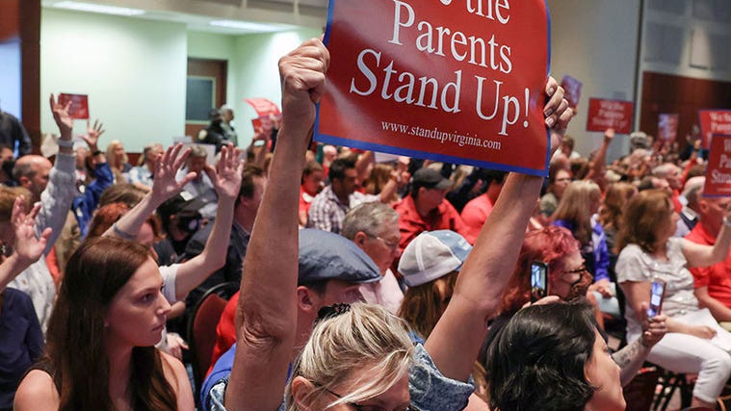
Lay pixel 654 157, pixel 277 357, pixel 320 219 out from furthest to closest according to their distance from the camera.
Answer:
1. pixel 654 157
2. pixel 320 219
3. pixel 277 357

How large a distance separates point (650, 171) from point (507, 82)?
371 inches

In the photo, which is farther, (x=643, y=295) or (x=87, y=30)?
(x=87, y=30)

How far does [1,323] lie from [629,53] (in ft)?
55.6

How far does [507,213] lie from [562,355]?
42 cm

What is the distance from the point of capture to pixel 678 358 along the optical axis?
4.76 meters

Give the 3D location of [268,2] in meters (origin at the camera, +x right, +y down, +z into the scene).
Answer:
(-1.61, -3.37, 14.63)

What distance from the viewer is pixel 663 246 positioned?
498cm

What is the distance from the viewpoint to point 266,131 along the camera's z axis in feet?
33.2

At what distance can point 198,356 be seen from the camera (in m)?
3.54

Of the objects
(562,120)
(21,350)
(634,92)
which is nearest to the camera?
(562,120)

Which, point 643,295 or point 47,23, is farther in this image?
point 47,23

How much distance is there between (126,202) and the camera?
13.7 feet

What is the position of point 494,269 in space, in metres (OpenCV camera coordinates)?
(0.27, 0.13, 1.84)

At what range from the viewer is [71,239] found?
492 cm

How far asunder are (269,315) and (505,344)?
1.01 m

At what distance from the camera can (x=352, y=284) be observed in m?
2.40

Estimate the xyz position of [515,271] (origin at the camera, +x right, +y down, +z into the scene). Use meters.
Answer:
(0.59, 0.26, 3.41)

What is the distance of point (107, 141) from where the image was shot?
14.5 m

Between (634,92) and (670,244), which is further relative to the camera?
(634,92)

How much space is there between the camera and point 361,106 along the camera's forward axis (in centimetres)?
165

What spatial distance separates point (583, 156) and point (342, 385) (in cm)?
1693

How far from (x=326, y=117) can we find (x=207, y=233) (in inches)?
128
